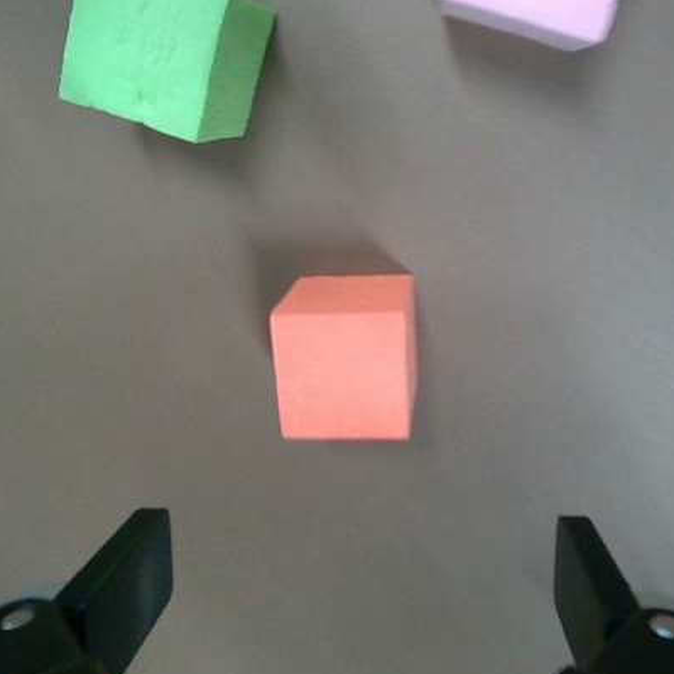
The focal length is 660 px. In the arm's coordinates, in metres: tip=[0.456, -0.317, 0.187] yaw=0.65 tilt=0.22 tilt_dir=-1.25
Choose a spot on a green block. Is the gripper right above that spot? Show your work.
Green block: at (163, 39)
Spot straight below the gripper: (401, 359)
Gap right in the picture ≈ -0.090 m
Gap up in the picture ≈ 0.133 m
Picture right, in the arm's axes = (cos(yaw), sin(yaw)) = (cos(0.65), sin(0.65)) = (0.796, 0.605)
Picture up, in the arm's axes = (-sin(yaw), cos(yaw)) = (-0.605, 0.796)
Move = gap right × picture right + gap up × picture up = -0.090 × (0.796, 0.605) + 0.133 × (-0.605, 0.796) = (-0.152, 0.051) m
Target = tip + move = (0.456, -0.317) + (-0.152, 0.051) = (0.304, -0.266) m
Length of the move = √((-0.152)² + 0.051²) = 0.160 m
Lined up (within 0.02 m)? 0.160 ≥ 0.02, so no
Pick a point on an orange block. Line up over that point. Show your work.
Orange block: at (347, 355)
Spot straight below the gripper: (401, 359)
Gap right in the picture ≈ -0.024 m
Gap up in the picture ≈ 0.002 m
Picture right, in the arm's axes = (cos(yaw), sin(yaw)) = (cos(0.65), sin(0.65)) = (0.796, 0.605)
Picture up, in the arm's axes = (-sin(yaw), cos(yaw)) = (-0.605, 0.796)
Move = gap right × picture right + gap up × picture up = -0.024 × (0.796, 0.605) + 0.002 × (-0.605, 0.796) = (-0.020, -0.013) m
Target = tip + move = (0.456, -0.317) + (-0.020, -0.013) = (0.436, -0.330) m
Length of the move = √((-0.020)² + (-0.013)²) = 0.024 m
Lined up before moving (within 0.02 m)? 0.024 ≥ 0.02, so no
